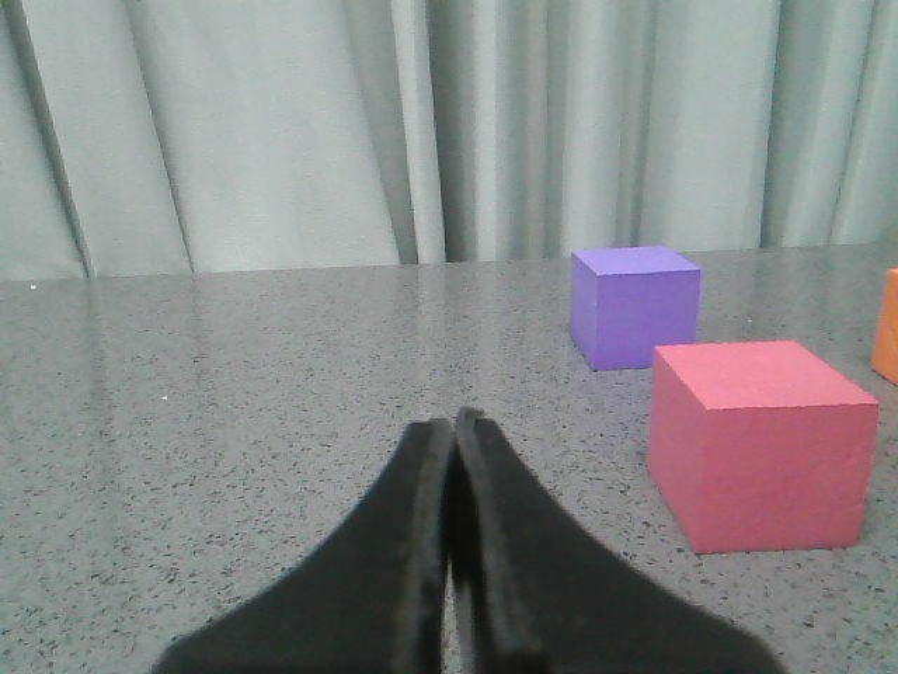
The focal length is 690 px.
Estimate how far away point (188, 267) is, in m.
0.658
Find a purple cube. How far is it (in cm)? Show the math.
Position in the image: (634, 295)
Edges: (571, 307), (698, 307)
Size in the image = 698 − 571 = 127 px
True size ≈ 7.8 cm
Distance from the camera = focal length × true size / size in the image = 690 × 7.8 / 127 = 42.4 cm
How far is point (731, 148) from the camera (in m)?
0.645
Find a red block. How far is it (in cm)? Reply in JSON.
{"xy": [762, 435], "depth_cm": 23.7}
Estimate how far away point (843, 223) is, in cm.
67.4
